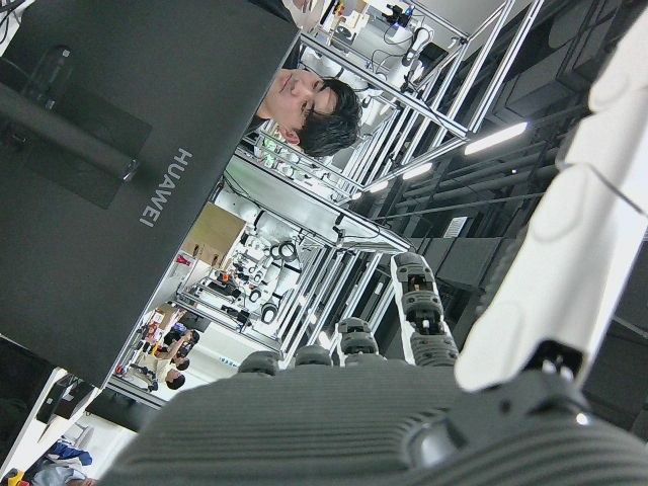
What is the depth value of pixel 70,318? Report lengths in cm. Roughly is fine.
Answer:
Maybe 59 centimeters.
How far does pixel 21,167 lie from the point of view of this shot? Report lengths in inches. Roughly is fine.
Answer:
Approximately 23 inches.
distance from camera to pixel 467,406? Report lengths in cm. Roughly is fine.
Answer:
It's about 8 centimeters away.
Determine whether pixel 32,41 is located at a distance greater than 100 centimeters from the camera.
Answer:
No
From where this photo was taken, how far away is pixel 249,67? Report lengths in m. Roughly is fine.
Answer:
Maybe 0.60 meters.
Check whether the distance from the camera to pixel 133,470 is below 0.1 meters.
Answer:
Yes
